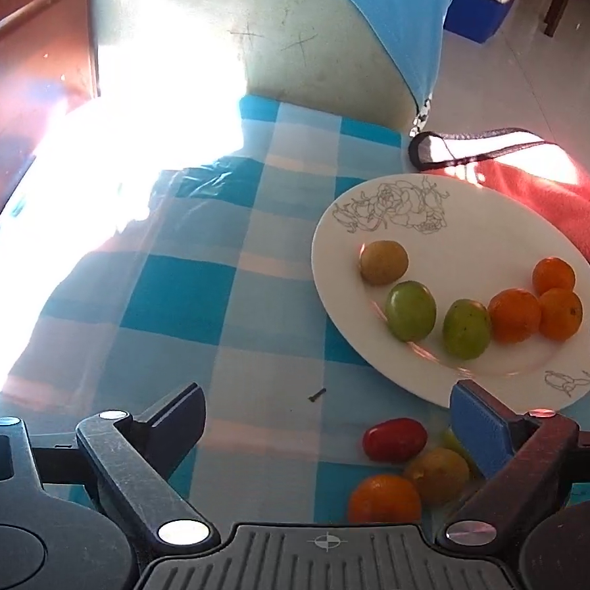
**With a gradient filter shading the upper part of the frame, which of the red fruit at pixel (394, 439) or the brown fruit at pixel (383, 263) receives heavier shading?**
The brown fruit

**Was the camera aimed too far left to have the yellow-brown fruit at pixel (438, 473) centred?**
Yes

